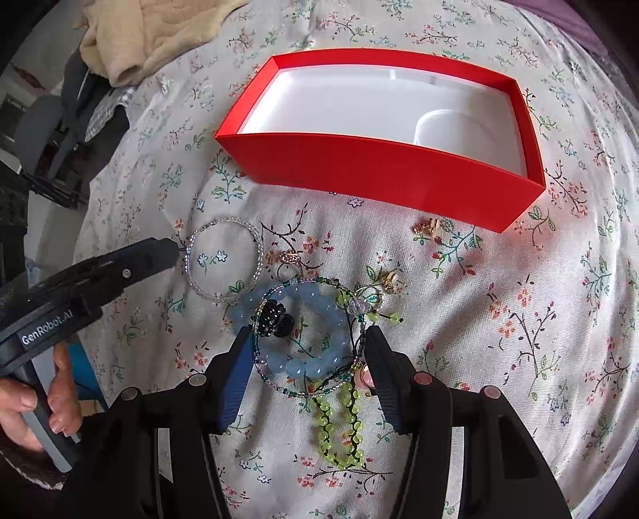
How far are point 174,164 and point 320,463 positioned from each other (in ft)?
0.961

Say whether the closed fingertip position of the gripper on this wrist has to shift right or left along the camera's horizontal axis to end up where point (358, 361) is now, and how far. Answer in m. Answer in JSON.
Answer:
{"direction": "right", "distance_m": 0.025}

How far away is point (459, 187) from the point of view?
99 mm

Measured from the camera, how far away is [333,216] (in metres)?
0.150

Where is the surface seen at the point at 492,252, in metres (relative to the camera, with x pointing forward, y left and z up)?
(0.116, -0.105, 0.010)

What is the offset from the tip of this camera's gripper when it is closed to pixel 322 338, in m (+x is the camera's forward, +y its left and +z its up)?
(0.012, -0.005, -0.004)

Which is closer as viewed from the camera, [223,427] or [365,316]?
[223,427]

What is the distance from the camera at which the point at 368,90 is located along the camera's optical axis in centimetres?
12.8

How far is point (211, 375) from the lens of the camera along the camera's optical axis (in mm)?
78

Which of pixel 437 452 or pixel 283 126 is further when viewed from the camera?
pixel 283 126

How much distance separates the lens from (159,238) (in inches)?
7.73

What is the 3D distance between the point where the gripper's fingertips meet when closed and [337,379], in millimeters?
30

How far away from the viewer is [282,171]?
0.148 meters

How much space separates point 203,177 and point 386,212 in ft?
0.506

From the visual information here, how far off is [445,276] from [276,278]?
103 millimetres

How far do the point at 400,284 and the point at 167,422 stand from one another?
12.9cm

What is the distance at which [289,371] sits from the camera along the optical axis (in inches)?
5.49

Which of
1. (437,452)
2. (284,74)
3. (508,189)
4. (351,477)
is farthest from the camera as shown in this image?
(284,74)

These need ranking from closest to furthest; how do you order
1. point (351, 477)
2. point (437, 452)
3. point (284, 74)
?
point (437, 452) < point (351, 477) < point (284, 74)

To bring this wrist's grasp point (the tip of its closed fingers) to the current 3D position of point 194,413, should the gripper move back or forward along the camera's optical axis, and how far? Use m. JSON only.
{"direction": "back", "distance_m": 0.071}

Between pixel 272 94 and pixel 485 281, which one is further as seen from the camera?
pixel 272 94

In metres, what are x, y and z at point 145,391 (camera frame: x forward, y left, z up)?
(0.163, 0.151, -0.109)

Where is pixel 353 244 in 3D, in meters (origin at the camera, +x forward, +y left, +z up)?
(0.144, -0.024, 0.015)

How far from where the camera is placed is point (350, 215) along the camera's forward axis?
147 mm

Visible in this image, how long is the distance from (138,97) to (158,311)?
62.5cm

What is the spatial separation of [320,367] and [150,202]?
235 mm

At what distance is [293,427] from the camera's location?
0.129 m
